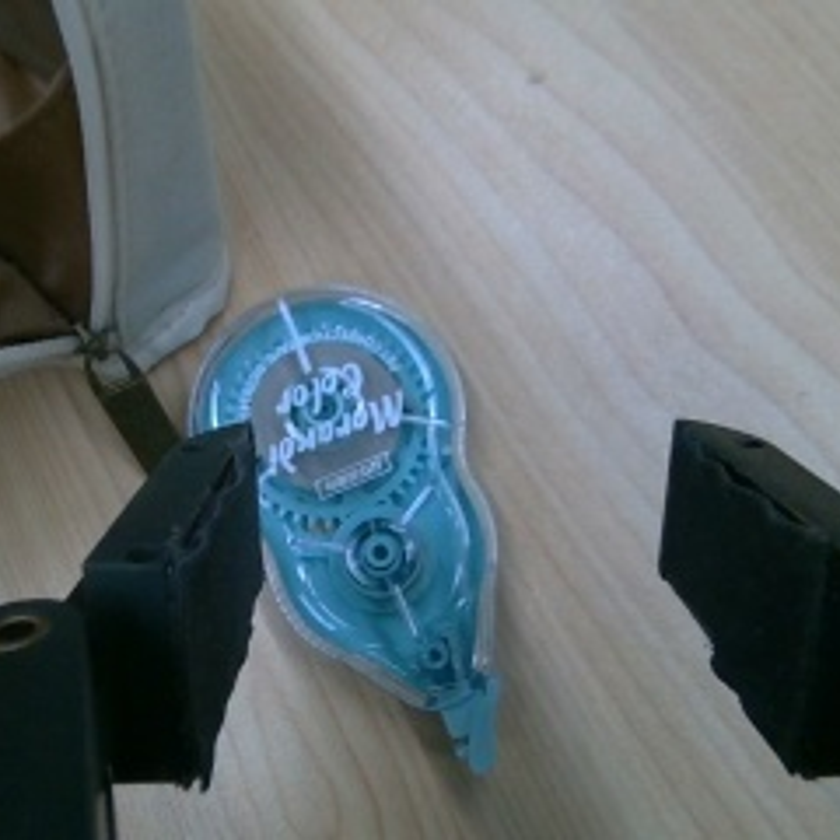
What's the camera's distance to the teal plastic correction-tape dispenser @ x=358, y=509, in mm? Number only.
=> 138
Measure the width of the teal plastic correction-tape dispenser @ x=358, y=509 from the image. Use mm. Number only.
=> 42
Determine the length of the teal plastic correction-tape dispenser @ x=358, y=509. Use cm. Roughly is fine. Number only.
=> 9
